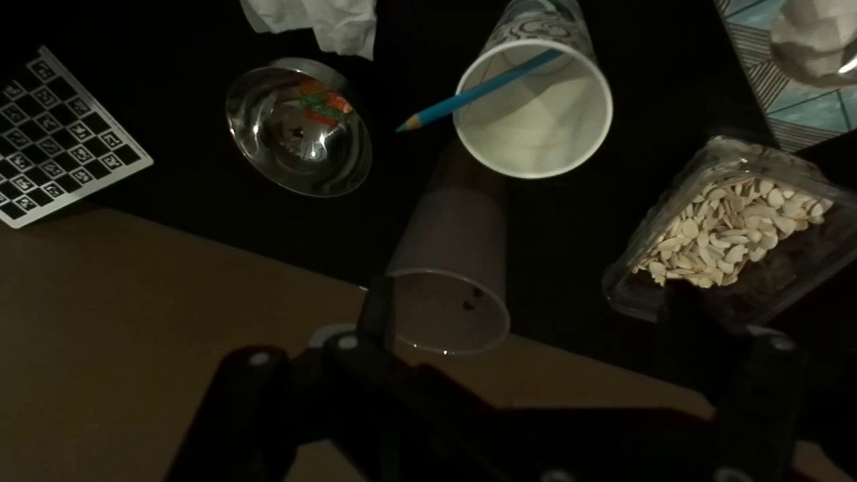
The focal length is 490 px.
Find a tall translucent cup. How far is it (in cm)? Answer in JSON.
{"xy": [462, 248], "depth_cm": 32.2}
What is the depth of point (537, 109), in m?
0.345
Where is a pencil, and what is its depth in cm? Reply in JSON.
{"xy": [479, 92], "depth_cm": 27.9}
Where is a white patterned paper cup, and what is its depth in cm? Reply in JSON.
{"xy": [556, 136], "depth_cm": 31.6}
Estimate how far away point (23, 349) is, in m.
0.488
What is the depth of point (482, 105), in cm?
31.7
